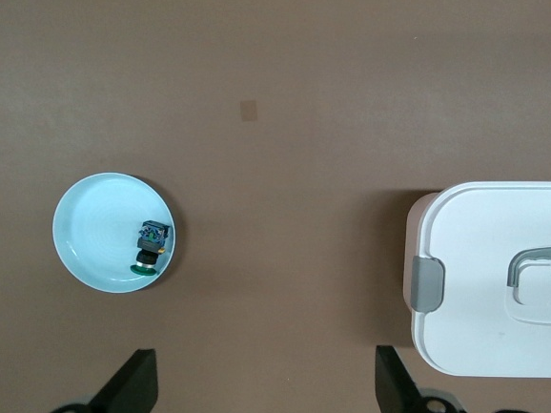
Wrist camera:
The span of the light blue plate at (101, 214) from edge to edge is 18.3 cm.
